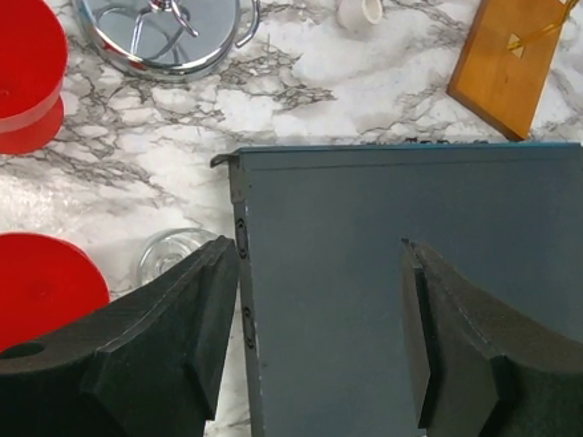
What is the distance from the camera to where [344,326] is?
1.603 ft

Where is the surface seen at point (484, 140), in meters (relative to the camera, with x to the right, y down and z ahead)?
(0.236, -0.096, 0.616)

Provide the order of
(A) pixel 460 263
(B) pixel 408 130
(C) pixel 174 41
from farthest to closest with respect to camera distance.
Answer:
1. (B) pixel 408 130
2. (A) pixel 460 263
3. (C) pixel 174 41

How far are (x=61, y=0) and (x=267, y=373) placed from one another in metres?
0.37

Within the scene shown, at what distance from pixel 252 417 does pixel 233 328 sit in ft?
0.26

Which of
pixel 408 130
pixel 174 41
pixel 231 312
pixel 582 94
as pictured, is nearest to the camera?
pixel 231 312

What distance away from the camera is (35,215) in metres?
0.44

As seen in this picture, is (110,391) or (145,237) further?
(145,237)

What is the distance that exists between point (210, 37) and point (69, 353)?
0.45 meters

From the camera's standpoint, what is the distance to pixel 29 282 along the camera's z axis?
0.31 meters

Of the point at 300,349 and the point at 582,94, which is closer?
the point at 300,349

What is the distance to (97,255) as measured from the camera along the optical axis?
17.99 inches

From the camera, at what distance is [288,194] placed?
474 mm

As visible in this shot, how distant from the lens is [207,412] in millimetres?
124

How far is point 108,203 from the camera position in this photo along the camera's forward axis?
1.514 ft

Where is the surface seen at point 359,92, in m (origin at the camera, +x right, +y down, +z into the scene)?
(0.074, -0.137, 0.555)

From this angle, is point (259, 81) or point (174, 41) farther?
point (259, 81)

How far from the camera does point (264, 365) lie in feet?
1.51

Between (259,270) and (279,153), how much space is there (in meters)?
0.11

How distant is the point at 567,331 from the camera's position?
593 millimetres

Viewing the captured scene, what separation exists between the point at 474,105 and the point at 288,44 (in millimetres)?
236

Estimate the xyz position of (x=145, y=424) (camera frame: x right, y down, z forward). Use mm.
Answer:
(-23, 33, 87)

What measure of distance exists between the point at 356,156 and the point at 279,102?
96 millimetres
